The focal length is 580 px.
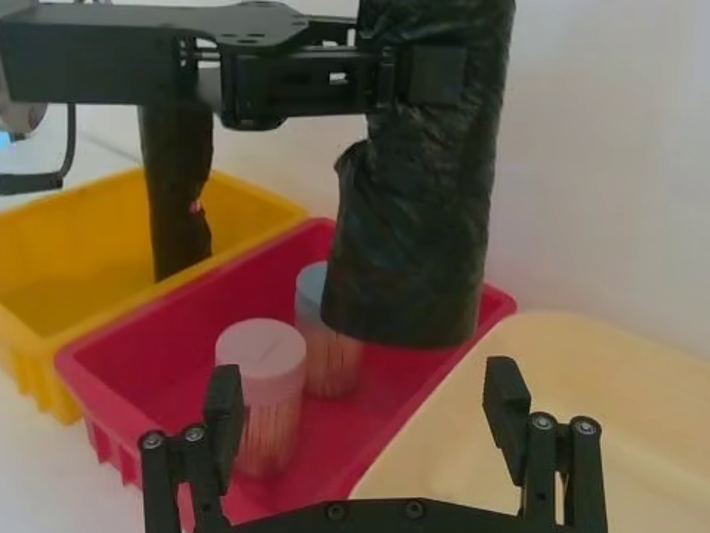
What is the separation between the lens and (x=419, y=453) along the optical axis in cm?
31.9

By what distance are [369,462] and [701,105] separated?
28.3 centimetres

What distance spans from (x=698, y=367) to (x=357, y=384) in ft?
0.706

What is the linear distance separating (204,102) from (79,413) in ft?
0.838

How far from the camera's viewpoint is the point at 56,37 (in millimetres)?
179

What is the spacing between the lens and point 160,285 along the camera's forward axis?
0.380 m

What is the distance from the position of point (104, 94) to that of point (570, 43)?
305 mm

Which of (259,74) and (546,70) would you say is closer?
(259,74)

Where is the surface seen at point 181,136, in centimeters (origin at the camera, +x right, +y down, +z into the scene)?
(-12.0, -8.9, 39.4)

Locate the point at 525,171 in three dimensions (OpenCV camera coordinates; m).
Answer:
(0.126, -0.071, 0.432)

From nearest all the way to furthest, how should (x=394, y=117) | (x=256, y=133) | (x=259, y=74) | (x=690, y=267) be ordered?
1. (x=259, y=74)
2. (x=394, y=117)
3. (x=690, y=267)
4. (x=256, y=133)

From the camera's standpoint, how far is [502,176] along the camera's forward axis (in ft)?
1.462

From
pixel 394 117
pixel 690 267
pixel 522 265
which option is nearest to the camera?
pixel 394 117

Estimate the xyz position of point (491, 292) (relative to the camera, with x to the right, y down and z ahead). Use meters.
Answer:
(0.100, 0.019, 0.430)

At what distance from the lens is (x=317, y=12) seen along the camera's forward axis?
476mm

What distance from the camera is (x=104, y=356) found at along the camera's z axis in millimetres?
340

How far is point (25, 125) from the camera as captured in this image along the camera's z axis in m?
0.204

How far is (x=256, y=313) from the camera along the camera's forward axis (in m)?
0.450

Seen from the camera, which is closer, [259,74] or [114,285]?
[259,74]

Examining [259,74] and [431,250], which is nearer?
[259,74]

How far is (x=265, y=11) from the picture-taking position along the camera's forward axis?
0.224m

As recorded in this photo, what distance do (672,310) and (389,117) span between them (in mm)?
294

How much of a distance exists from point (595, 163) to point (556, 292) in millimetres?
106
